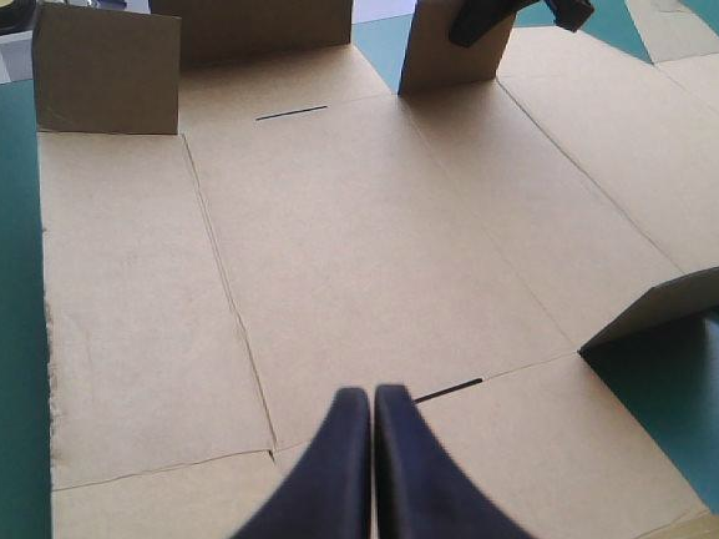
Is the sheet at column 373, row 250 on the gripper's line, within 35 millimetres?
no

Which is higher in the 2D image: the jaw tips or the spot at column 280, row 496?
the jaw tips

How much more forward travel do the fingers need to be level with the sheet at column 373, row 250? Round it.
12 inches

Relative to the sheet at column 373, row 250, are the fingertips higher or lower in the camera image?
lower

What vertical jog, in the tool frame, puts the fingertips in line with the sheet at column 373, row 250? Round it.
down: 3 inches

